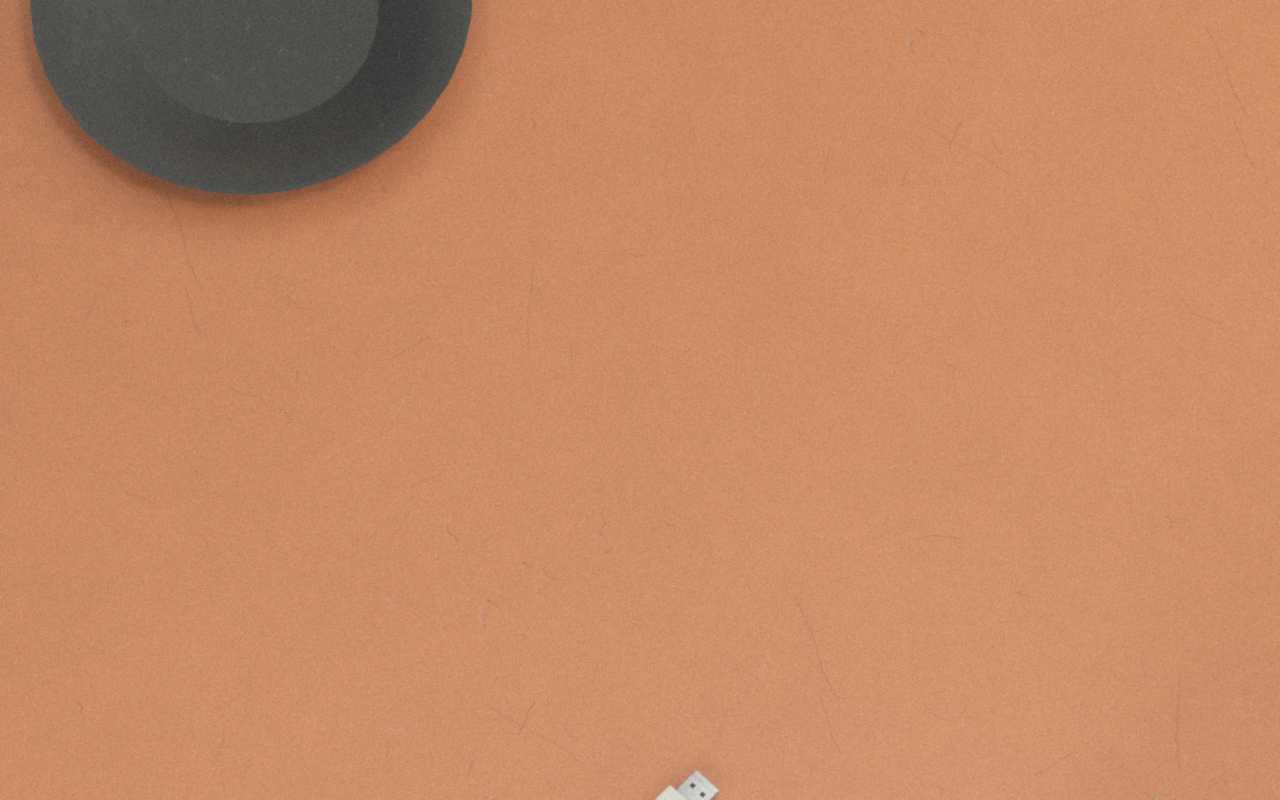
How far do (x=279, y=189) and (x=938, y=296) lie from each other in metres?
0.27

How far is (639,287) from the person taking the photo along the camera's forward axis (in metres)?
1.82

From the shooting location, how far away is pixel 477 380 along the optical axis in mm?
1802

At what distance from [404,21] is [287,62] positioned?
50 millimetres

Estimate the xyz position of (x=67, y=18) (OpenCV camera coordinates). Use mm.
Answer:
(-232, -155, 1847)

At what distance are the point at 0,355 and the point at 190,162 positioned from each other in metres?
0.11

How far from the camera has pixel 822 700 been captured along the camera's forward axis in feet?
5.75

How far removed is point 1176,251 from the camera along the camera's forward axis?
1.83 metres

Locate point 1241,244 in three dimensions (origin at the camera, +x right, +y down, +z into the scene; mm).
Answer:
(242, -63, 1831)

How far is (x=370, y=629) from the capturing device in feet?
5.78

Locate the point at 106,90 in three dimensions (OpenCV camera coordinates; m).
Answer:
(-0.215, -0.125, 1.836)

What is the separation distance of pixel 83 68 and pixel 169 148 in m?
0.05

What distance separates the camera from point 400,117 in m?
1.83

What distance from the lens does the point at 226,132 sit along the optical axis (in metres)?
1.84

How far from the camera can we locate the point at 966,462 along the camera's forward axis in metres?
1.79

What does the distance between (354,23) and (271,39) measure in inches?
1.36

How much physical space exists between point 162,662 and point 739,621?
0.22 metres

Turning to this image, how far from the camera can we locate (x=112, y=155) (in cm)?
183.9
